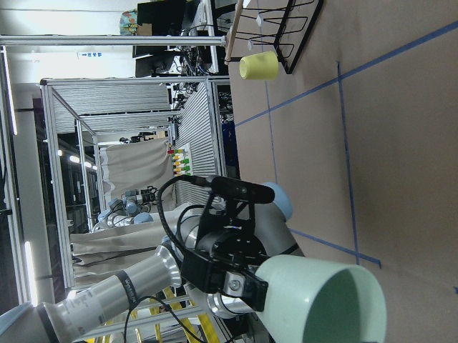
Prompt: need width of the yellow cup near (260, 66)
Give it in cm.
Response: 6.3 cm

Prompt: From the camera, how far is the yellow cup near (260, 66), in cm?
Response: 85.4 cm

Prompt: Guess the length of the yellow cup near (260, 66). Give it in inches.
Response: 4.0 in

